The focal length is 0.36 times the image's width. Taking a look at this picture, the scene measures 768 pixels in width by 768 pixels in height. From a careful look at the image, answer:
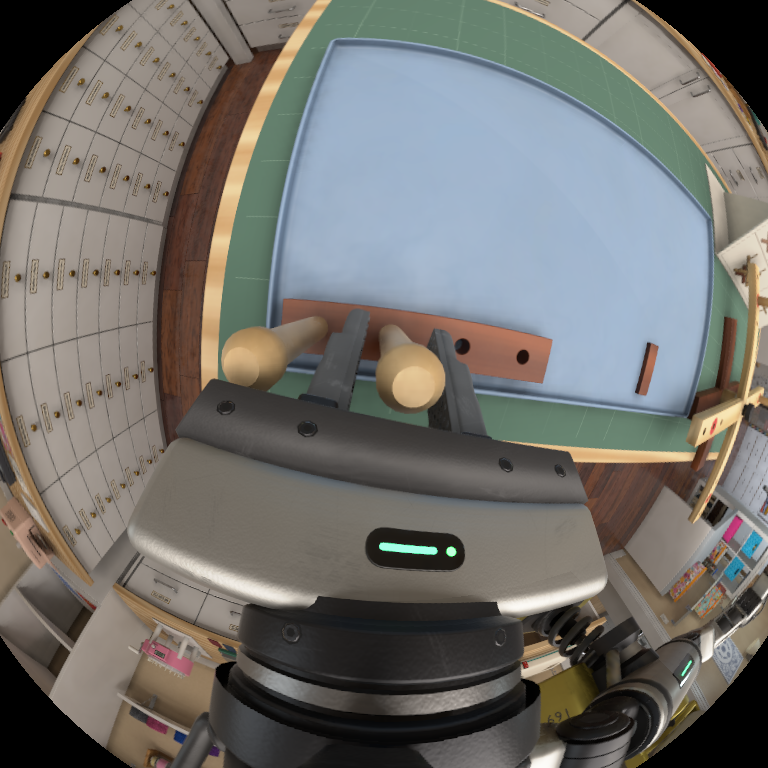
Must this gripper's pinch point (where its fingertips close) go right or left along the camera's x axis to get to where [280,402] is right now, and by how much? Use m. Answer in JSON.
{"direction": "left", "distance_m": 0.033}

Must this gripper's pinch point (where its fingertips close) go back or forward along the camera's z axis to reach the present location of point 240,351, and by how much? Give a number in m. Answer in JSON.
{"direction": "back", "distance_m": 0.079}

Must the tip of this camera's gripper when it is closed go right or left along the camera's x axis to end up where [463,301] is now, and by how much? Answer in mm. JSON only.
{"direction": "right", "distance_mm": 51}

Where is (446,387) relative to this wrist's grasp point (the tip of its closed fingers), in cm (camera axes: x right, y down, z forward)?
(1.7, 2.8, -4.3)

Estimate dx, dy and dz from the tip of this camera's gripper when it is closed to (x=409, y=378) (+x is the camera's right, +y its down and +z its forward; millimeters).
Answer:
(-1, 26, -75)

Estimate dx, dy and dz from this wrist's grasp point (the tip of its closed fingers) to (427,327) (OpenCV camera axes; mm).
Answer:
(21, -10, 30)

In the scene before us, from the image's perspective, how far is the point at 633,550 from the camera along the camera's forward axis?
1.590 m

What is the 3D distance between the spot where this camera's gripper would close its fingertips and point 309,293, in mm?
82

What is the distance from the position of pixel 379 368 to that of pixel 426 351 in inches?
0.57

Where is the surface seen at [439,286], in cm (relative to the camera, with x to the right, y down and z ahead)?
(4.0, -7.1, 19.0)

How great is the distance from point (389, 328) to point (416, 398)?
0.087 meters

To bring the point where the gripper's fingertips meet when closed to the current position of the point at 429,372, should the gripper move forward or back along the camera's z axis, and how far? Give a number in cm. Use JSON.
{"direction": "back", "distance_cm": 7.5}

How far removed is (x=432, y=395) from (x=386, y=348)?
0.036m

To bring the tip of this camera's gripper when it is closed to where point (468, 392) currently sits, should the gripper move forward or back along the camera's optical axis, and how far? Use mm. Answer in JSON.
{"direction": "back", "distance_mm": 43}

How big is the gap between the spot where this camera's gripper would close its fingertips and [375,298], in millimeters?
55

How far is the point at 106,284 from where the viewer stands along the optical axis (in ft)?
1.892

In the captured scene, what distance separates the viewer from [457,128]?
5.88 inches

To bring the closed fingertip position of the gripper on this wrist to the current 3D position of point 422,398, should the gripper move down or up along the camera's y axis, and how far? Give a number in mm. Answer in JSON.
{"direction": "down", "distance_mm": 31}

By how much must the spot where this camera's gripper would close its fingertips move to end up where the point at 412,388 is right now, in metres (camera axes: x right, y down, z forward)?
(0.000, 0.028, -0.074)

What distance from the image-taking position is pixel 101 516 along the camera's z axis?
59.1 centimetres
